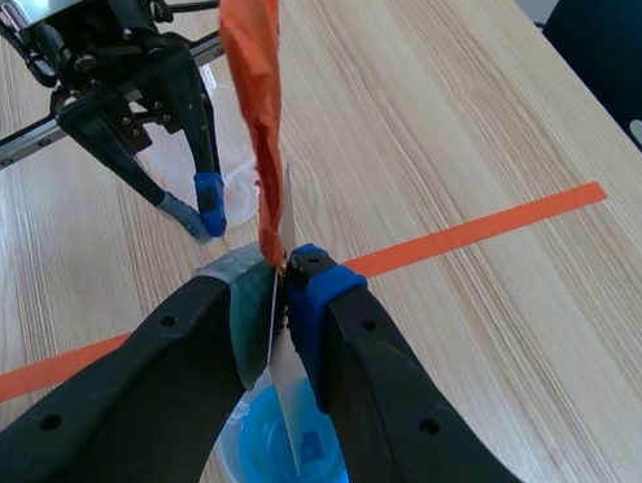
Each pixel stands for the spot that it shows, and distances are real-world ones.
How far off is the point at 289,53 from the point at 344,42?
0.060m

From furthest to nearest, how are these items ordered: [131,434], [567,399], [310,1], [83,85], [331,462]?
[310,1], [567,399], [331,462], [83,85], [131,434]

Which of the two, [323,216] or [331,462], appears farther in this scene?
[323,216]

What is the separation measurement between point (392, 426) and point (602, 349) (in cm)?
38.5

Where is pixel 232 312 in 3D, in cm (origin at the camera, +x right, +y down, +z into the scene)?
(-1.8, 1.4, 10.2)

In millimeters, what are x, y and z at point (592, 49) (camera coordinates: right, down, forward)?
(371, -262, 685)

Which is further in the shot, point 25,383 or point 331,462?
point 25,383

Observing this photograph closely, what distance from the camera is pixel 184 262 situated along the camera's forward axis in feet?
1.354

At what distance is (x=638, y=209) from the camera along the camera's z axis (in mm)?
443

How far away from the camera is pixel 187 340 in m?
0.085

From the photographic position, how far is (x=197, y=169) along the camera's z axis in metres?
0.274

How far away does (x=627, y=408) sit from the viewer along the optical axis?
362mm

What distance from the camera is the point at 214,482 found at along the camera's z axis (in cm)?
33.7

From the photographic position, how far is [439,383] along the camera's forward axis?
37.0 centimetres

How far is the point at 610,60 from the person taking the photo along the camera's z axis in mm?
663

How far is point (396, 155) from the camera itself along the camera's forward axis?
1.528 ft

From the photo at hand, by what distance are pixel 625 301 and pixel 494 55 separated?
0.283 meters

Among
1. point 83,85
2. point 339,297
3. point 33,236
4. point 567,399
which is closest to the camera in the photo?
point 339,297

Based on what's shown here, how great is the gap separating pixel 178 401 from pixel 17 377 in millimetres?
352

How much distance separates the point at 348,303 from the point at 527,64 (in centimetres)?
51.6

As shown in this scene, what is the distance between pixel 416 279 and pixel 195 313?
1.096ft

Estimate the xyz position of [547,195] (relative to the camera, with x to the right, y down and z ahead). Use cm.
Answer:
(20.3, -4.1, 44.8)
